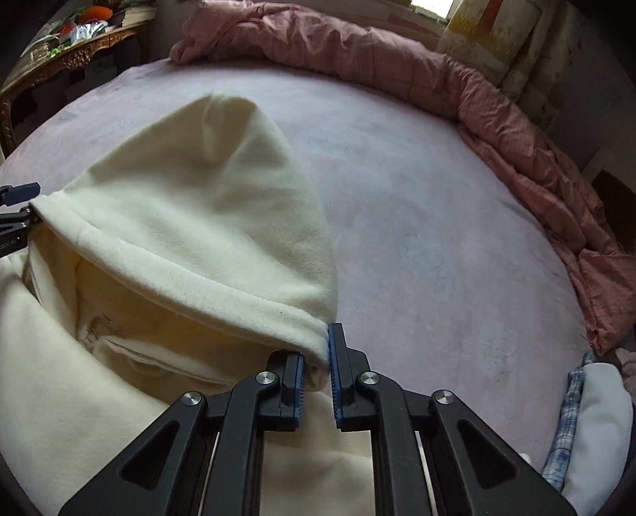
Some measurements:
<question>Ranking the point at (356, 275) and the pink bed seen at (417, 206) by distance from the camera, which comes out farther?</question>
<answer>pink bed seen at (417, 206)</answer>
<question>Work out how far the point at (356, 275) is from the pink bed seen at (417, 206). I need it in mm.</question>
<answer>141</answer>
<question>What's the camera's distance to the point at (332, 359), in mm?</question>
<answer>90</answer>
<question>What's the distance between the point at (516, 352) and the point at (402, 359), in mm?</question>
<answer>162</answer>
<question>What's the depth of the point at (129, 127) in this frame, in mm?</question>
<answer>249</answer>
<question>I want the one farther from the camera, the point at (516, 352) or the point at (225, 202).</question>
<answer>point at (516, 352)</answer>
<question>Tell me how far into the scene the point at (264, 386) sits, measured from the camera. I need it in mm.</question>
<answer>71</answer>
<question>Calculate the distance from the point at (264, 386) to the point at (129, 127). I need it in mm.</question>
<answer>419</answer>
